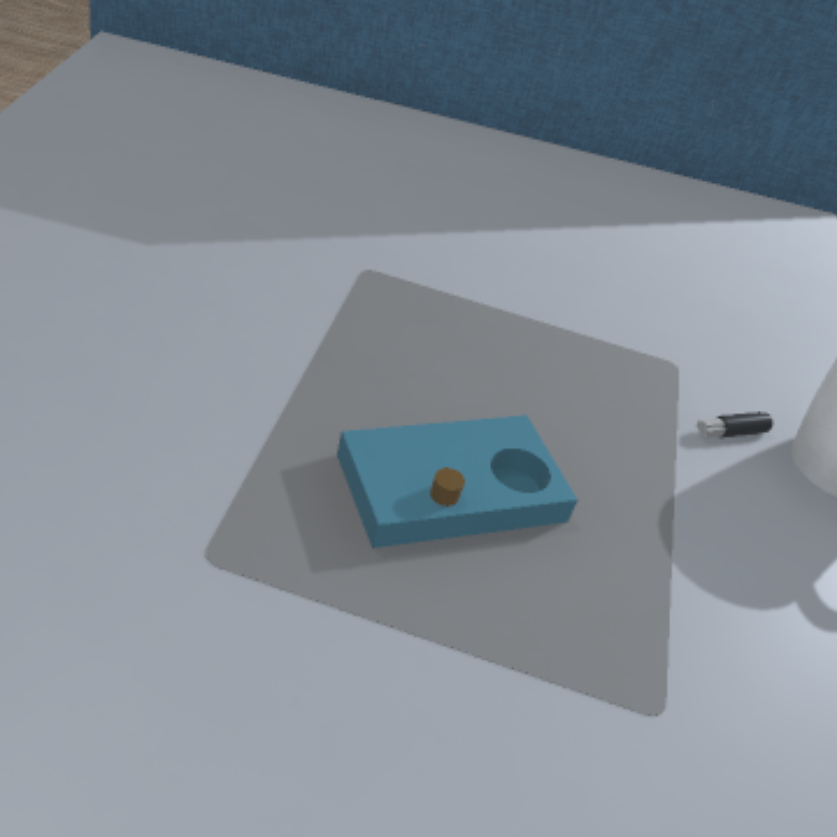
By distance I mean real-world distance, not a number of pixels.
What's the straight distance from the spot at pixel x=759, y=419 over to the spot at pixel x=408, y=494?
27.8 centimetres.
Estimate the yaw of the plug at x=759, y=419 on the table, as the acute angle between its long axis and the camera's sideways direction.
20°.
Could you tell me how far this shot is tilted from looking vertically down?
49°.
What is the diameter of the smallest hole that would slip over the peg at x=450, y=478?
1.7 centimetres.
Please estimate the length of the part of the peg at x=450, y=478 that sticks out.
1.3 centimetres.
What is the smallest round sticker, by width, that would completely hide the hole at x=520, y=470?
3.7 centimetres.
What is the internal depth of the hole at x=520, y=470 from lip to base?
1.8 centimetres.
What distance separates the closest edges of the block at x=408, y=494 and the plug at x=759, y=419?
13.2 centimetres.
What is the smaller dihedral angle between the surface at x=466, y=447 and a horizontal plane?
0°.
